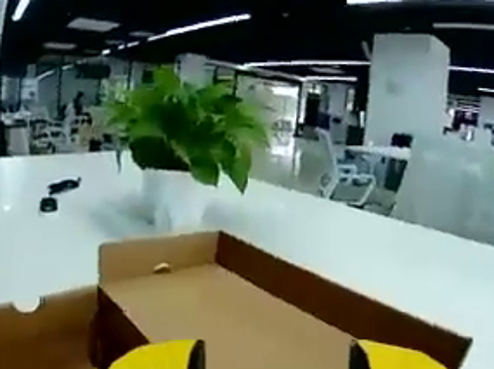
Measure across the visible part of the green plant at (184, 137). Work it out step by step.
Physical size ≈ 17.2 cm
Edge pixels: (176, 170), (198, 88)
Apparent size = √((198 - 176)² + (170 - 88)²) = 85 px
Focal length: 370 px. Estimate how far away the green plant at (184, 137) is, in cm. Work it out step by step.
Distance = focal length · physical size / apparent size = 370 · 17.2 / 85 = 74.9 cm
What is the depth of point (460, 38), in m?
4.787
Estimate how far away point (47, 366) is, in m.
0.279
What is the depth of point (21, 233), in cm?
61.1
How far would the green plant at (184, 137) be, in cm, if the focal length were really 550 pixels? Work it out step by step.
Distance = focal length · physical size / apparent size = 550 · 17.2 / 85 = 111.3 cm
